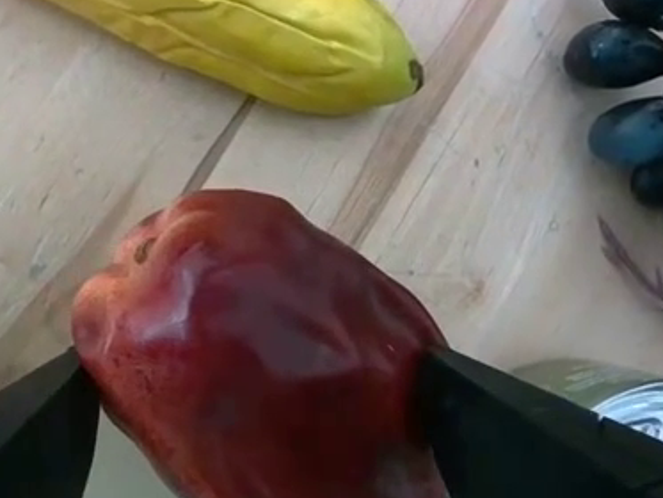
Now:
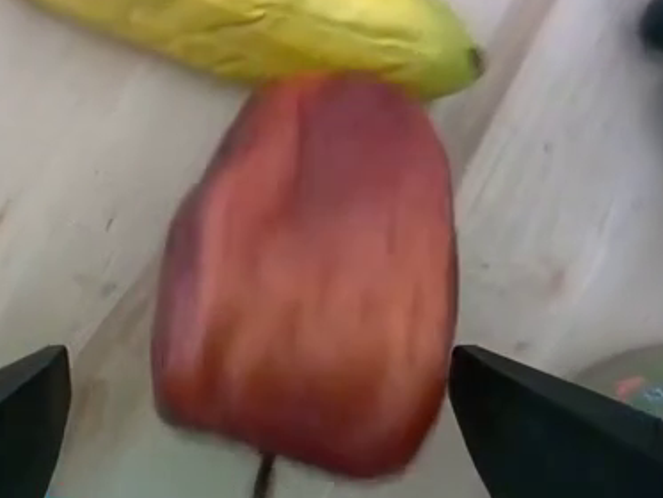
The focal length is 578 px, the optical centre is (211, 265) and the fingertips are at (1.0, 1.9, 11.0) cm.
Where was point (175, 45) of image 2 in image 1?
[123, 24]
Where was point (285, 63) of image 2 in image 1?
[233, 54]
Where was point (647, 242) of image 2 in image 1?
[559, 261]
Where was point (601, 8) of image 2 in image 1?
[533, 37]
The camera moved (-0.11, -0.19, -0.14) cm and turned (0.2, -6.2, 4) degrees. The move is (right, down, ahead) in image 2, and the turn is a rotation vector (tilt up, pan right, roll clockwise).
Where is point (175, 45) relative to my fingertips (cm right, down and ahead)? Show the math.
In image 1: (123, 24)
Lens distortion: small
With the camera's turn undone = (123, 24) rotated by (-0.2, 6.2, -4) degrees = (170, 34)
Parallax in y = 34 − 45 = -11 px
Pixels from centre = 34 − 265 = -231 px
Depth = (focal length × move down − pixels from centre × move ahead) / parallax = (578 × (-0.19) − (-231) × (-0.14)) / (-11) = (-109.82 − 32.34) / (-11) = -142.16 / (-11) = 12.9 cm
Right of the camera = (x − centre x) × depth / focal length = (175 − 211) × 12.9 / 578 = -0.8 cm
Down from the camera = (y − centre y) × depth / focal length = (45 − 265) × 12.9 / 578 = -4.9 cm
Offset = (right, down, depth) − fingertips = (-0.8, -4.9, 12.9) − (1.0, 1.9, 11.0) = (-1.8, -6.8, 1.9) cm
Between the fingers? no
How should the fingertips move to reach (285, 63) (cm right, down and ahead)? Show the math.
In image 1: (233, 54)
Lens distortion: small
With the camera's turn undone = (233, 54) rotated by (-0.2, 6.2, -4) degrees = (281, 51)
Parallax in y = 51 − 63 = -12 px
Pixels from centre = 51 − 265 = -214 px
Depth = (focal length × move down − pixels from centre × move ahead) / parallax = (578 × (-0.19) − (-214) × (-0.14)) / (-12) = (-109.82 − 29.96) / (-12) = -139.78 / (-12) = 11.6 cm
Right of the camera = (x − centre x) × depth / focal length = (285 − 211) × 11.6 / 578 = 1.5 cm
Down from the camera = (y − centre y) × depth / focal length = (63 − 265) × 11.6 / 578 = -4.1 cm
Offset = (right, down, depth) − fingertips = (1.5, -4.1, 11.6) − (1.0, 1.9, 11.0) = (0.5, -6.0, 0.6) cm
Between the fingers? no
